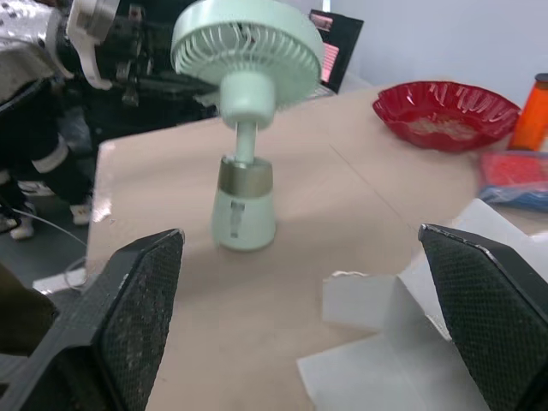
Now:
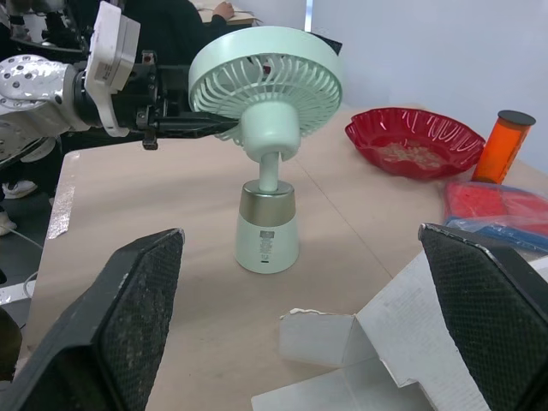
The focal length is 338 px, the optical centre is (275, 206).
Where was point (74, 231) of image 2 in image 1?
[116, 214]
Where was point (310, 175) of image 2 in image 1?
[339, 153]
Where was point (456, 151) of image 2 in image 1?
[489, 122]
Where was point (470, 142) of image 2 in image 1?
[504, 111]
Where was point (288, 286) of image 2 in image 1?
[325, 257]
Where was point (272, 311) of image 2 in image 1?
[312, 280]
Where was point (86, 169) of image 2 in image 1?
[121, 157]
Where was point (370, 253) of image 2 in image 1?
[405, 224]
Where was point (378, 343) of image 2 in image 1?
[423, 299]
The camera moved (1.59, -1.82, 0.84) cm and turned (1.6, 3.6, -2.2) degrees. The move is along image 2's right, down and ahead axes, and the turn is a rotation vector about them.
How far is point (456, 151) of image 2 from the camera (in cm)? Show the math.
In image 1: (489, 122)
Lens distortion: small
With the camera's turn undone = (489, 122) rotated by (-1.6, -3.6, 2.2) degrees = (462, 142)
Parallax in y = 142 − 151 = -9 px, too small to triangulate
Estimated depth ≈ 59.0 cm
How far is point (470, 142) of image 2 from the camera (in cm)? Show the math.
In image 1: (504, 111)
Lens distortion: small
With the camera's turn undone = (504, 111) rotated by (-1.6, -3.6, 2.2) degrees = (476, 133)
Parallax in y = 133 − 142 = -9 px, too small to triangulate
Estimated depth ≈ 58.2 cm
